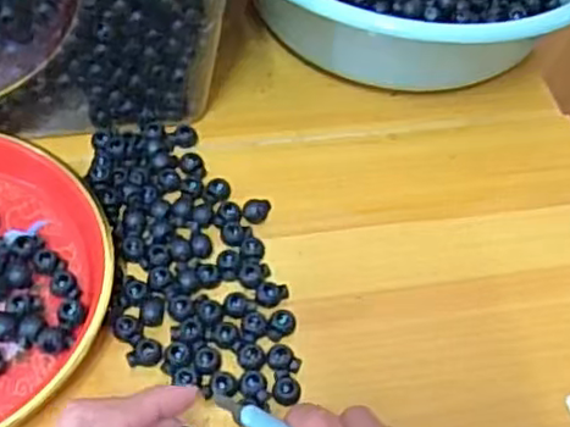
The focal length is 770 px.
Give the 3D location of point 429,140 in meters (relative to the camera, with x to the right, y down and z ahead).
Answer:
(0.100, -0.050, 0.536)

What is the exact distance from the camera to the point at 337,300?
45.5 cm

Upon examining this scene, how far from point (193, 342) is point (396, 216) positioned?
0.16 metres

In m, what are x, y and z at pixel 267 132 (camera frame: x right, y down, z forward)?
(-0.012, -0.055, 0.532)

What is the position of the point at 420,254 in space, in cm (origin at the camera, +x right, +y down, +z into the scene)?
(8.3, 2.5, 47.5)

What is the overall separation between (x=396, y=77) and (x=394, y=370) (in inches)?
8.84

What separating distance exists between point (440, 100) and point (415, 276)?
6.11 inches

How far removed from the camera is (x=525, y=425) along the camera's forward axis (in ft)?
1.39

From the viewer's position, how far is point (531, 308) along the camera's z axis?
460mm

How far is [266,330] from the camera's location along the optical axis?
436 millimetres

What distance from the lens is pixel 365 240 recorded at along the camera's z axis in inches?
18.93

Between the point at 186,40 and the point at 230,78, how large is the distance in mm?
91

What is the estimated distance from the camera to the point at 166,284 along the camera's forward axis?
447 mm

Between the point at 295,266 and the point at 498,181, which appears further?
the point at 498,181

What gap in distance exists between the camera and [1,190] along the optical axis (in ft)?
1.57

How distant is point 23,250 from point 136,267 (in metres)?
0.07

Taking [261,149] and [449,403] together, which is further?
[261,149]

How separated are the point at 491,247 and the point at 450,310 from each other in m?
0.06

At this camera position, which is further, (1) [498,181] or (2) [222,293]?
(1) [498,181]

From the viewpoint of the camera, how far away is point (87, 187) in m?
0.47

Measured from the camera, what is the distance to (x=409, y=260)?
47.3 cm
